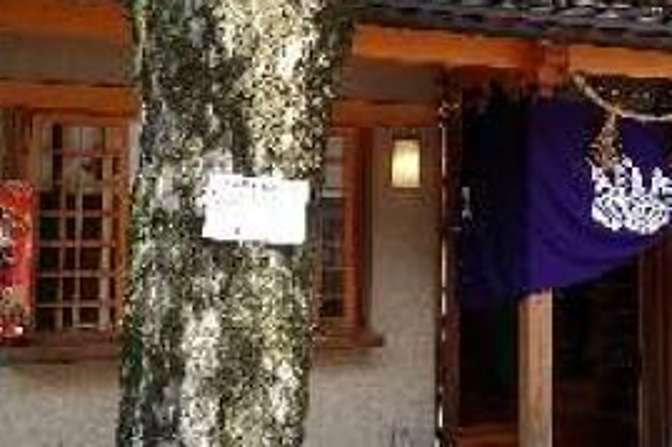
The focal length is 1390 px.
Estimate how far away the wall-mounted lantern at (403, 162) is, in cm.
870.3
